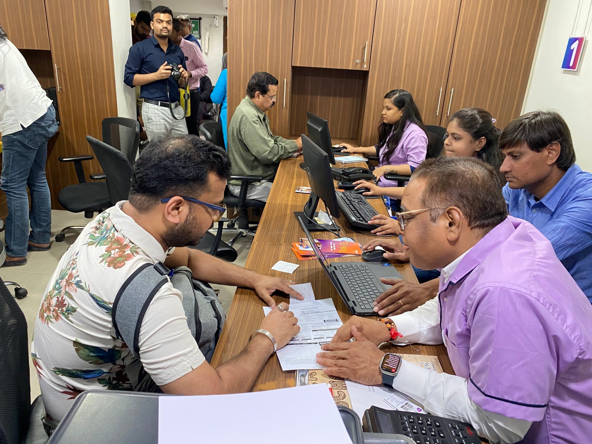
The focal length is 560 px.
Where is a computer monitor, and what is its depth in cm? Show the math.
Pixel: (318, 185)
Edges: (307, 137), (321, 229)
Size in the image = sqrt((321 - 307)**2 + (229 - 137)**2) = 93 px
True size ~ 33.0 cm
Depth = focal length * true size / size in the image = 560 * 33.0 / 93 = 198.7 cm
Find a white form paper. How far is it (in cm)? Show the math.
Pixel: (310, 334)
Edges: (289, 369), (330, 298)
Size in the image = sqrt((330 - 289)**2 + (369 - 298)**2) = 82 px
True size ~ 21.5 cm
Depth = focal length * true size / size in the image = 560 * 21.5 / 82 = 146.8 cm
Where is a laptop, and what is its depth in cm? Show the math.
Pixel: (355, 279)
Edges: (298, 218), (378, 295)
Size in the image = sqrt((378 - 298)**2 + (295 - 218)**2) = 111 px
True size ~ 33.4 cm
Depth = focal length * true size / size in the image = 560 * 33.4 / 111 = 168.5 cm
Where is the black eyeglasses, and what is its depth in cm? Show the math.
Pixel: (201, 202)
Edges: (162, 198), (225, 211)
Size in the image = sqrt((225 - 162)**2 + (211 - 198)**2) = 64 px
True size ~ 15.9 cm
Depth = focal length * true size / size in the image = 560 * 15.9 / 64 = 139.1 cm
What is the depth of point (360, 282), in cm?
168.1
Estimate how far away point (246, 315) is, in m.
1.536
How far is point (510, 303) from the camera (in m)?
1.120
